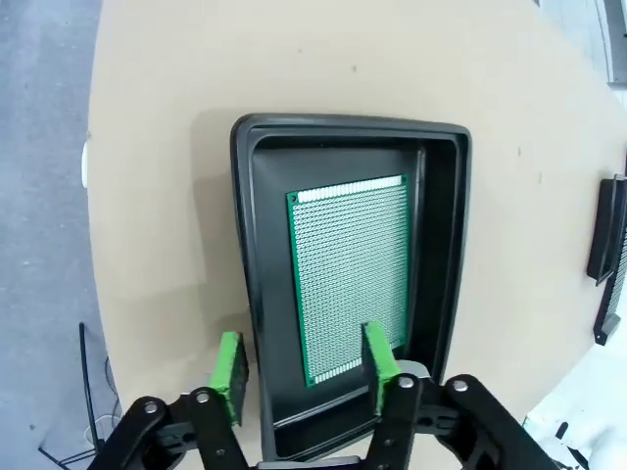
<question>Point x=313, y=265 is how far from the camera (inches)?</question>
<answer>7.4 in</answer>
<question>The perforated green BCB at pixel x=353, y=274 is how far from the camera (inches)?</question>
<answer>8.0 in</answer>
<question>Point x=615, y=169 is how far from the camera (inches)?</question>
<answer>19.3 in</answer>
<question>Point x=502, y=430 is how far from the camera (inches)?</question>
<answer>3.0 in</answer>
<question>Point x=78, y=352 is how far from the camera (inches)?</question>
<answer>34.6 in</answer>
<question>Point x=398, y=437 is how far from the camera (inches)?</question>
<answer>3.1 in</answer>
